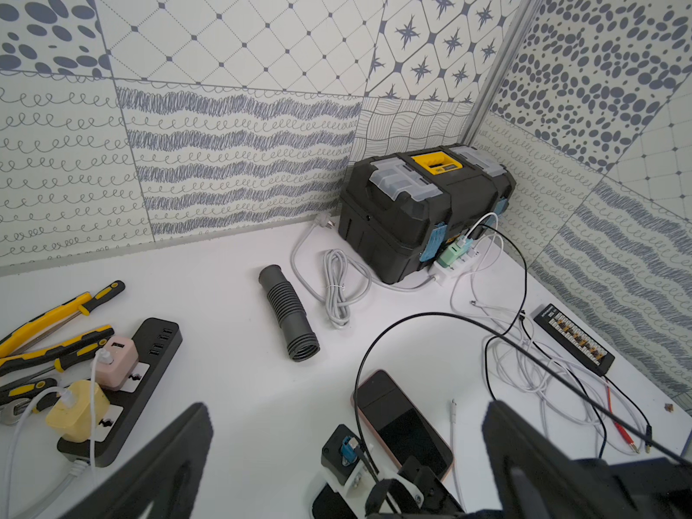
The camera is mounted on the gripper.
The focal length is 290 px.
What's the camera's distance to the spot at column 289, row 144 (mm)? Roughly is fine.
586

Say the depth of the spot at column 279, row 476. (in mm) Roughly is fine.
352

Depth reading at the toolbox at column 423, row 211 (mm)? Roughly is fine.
504

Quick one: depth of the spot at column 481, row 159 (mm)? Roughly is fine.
723

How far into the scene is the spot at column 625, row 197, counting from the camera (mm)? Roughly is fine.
594

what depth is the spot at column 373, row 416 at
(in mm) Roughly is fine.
413

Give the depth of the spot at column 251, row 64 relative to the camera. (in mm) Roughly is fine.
461

